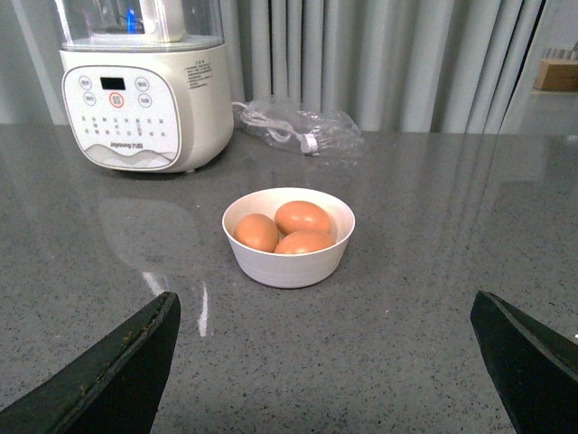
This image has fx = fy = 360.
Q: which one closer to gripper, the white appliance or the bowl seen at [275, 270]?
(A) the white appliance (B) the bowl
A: B
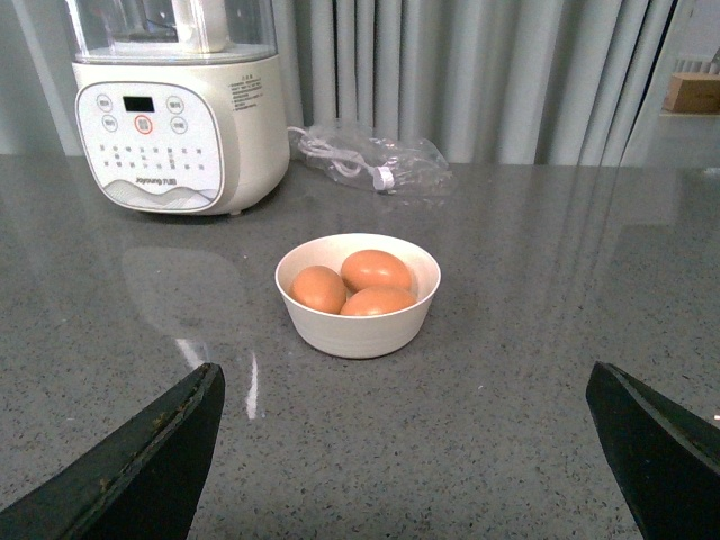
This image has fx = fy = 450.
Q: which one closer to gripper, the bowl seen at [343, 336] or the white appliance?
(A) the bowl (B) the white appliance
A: A
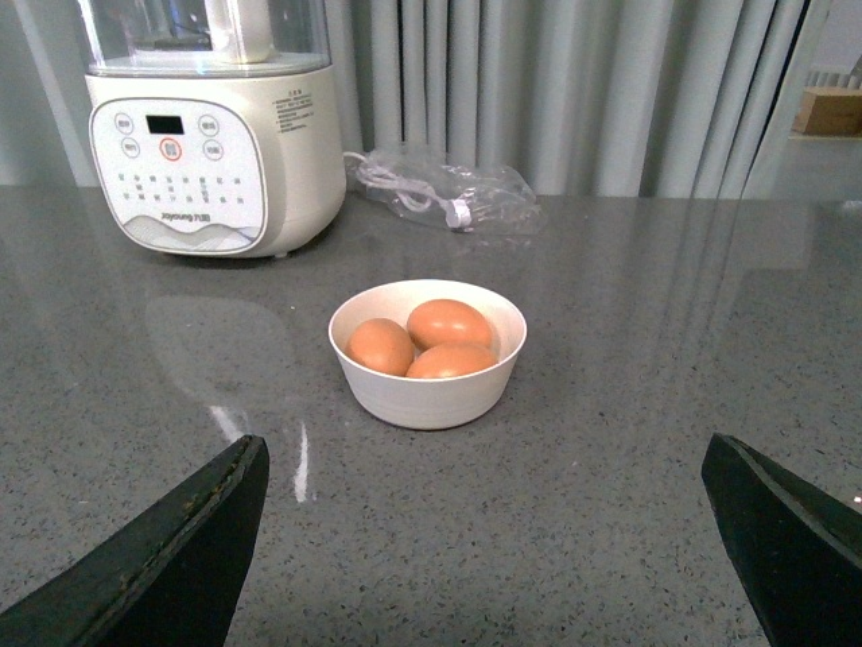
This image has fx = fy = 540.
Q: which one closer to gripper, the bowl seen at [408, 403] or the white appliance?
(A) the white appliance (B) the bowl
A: B
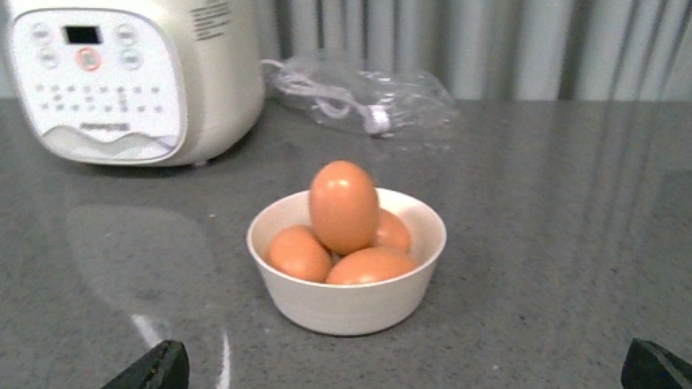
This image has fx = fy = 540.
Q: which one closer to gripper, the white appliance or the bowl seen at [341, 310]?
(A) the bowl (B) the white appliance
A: A
